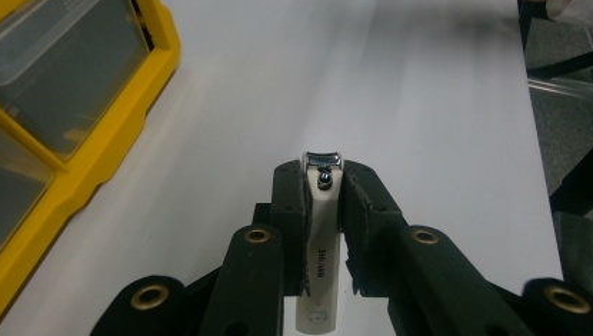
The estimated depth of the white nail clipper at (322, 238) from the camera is 9.7 cm.
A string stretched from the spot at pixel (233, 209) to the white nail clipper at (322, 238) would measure 12.4 cm.
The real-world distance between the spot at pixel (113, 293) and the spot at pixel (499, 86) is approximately 33.9 cm.
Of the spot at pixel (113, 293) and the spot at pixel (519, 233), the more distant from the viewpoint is the spot at pixel (519, 233).
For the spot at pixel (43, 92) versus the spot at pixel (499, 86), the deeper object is the spot at pixel (499, 86).
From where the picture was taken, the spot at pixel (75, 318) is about 17.2 cm away.
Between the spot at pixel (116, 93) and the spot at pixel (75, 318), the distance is 14.7 cm.
